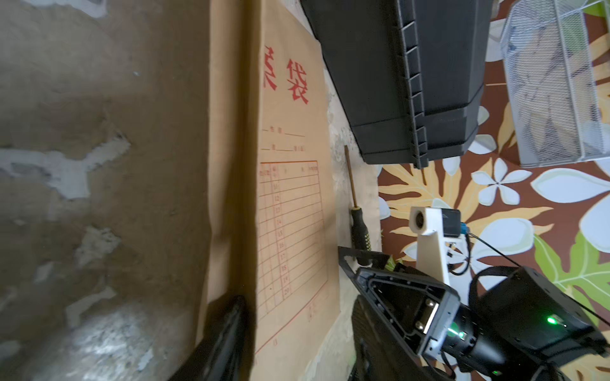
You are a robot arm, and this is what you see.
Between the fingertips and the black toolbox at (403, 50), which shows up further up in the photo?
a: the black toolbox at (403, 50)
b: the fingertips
a
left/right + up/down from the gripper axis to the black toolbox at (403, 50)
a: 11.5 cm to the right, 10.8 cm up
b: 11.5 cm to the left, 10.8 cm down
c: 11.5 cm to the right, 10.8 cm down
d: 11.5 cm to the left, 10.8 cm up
a
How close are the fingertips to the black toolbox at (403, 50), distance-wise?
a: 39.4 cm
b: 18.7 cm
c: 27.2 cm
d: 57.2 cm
c
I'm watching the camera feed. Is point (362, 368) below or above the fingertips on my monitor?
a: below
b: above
a
